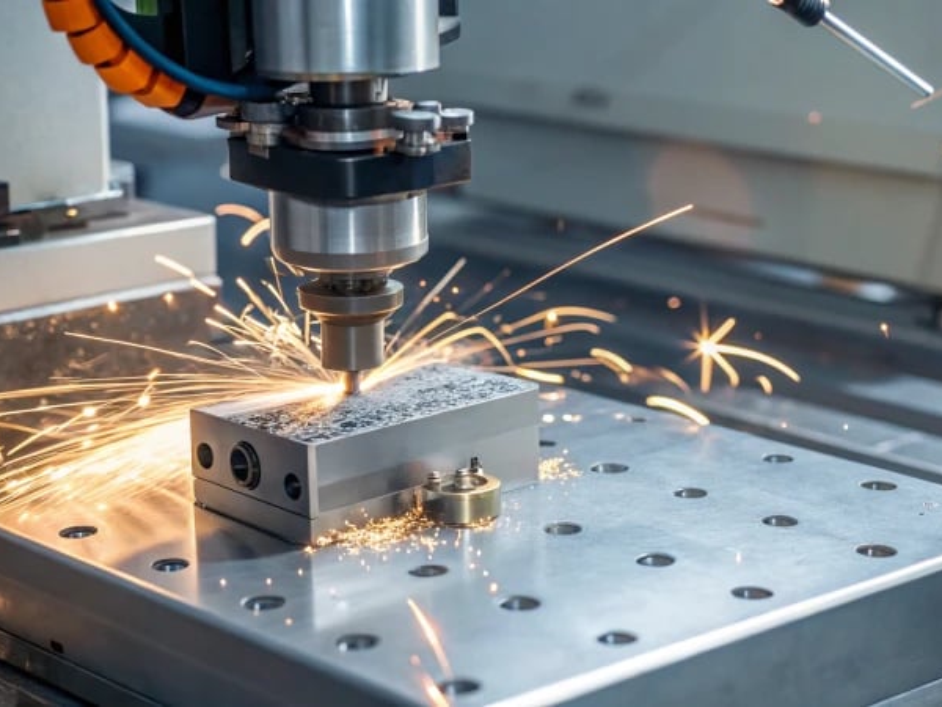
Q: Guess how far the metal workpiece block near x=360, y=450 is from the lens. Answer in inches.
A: 51.1 in
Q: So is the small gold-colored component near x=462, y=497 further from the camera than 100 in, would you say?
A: No
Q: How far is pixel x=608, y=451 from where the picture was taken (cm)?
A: 142.1 cm
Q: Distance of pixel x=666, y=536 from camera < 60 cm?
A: No
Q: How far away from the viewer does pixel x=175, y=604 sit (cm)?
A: 122.0 cm
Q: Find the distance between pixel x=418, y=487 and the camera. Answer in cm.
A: 132.3 cm
